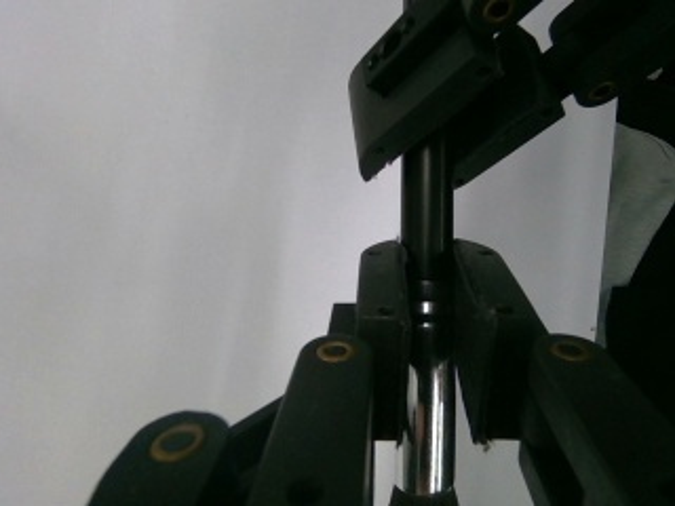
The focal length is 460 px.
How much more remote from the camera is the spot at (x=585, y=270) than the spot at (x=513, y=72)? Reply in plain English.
The spot at (x=585, y=270) is 10.2 cm farther back.
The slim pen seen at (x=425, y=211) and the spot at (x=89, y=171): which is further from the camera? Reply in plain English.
The spot at (x=89, y=171).
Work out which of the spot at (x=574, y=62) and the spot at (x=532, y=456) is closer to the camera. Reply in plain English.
It looks like the spot at (x=532, y=456) is nearer.
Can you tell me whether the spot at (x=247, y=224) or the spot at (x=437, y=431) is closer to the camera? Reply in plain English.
It's the spot at (x=437, y=431).
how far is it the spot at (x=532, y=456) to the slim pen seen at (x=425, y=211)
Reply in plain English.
I get 4.8 cm.
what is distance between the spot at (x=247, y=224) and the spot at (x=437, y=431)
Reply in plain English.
Estimated: 13.6 cm.
